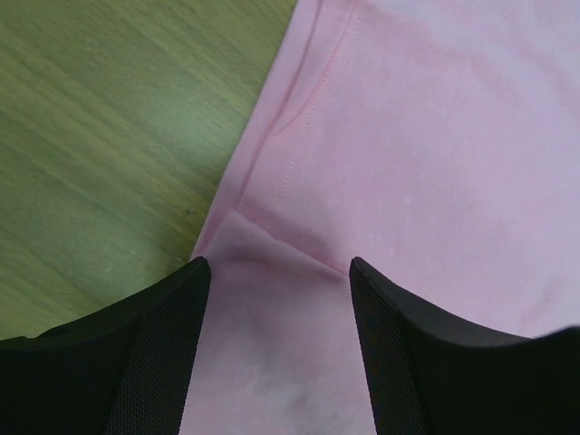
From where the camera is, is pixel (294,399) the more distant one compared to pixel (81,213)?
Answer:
Yep
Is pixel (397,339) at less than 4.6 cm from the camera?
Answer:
Nope
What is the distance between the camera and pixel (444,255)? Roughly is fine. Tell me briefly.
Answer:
The depth of pixel (444,255) is 18 cm.
